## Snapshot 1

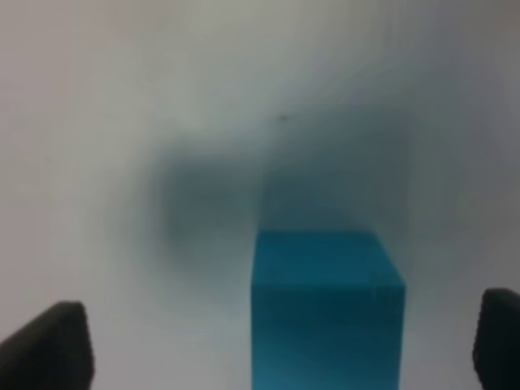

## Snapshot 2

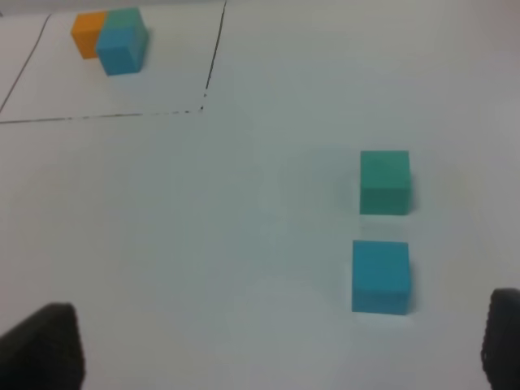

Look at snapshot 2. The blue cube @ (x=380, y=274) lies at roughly 36 cm from the camera.
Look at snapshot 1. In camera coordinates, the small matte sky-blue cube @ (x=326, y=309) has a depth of 13 cm.
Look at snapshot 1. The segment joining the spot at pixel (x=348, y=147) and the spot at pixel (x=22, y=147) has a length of 10 cm.
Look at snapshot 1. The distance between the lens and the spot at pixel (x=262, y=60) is 15 cm.
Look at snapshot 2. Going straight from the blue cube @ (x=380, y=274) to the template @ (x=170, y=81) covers 36 cm.
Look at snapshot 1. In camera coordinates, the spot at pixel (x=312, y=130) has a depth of 16 cm.
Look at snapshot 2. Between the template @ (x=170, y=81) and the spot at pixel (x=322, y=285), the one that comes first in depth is the spot at pixel (x=322, y=285).
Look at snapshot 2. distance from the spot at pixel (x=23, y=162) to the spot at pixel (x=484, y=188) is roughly 46 cm
